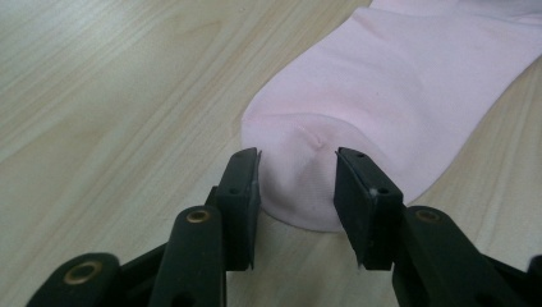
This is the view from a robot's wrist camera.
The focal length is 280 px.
dist pixel <428, 228> to pixel <321, 202> in centimetres?
4.6
dist pixel <150, 143> to pixel <339, 124> in centimetres?
8.1
dist pixel <270, 143> to pixel <408, 150> in centimetres?
6.5
Which is further off, pixel <270, 143> or pixel <408, 150>?
pixel <408, 150>
